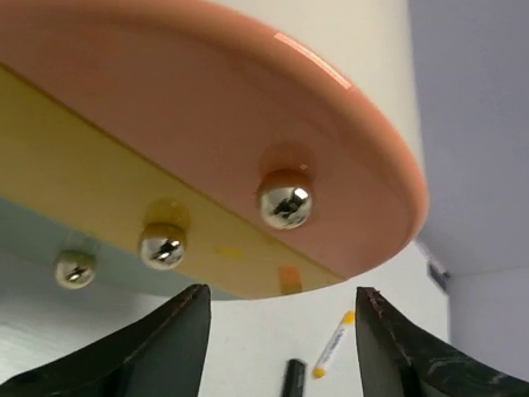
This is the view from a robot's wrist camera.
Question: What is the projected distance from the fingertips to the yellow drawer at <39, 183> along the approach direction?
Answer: approximately 0.062 meters

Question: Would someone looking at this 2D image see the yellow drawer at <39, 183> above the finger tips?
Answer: yes

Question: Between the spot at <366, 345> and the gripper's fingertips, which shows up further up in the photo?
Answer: the gripper's fingertips

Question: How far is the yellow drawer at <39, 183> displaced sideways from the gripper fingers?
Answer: 0.106 meters to the left

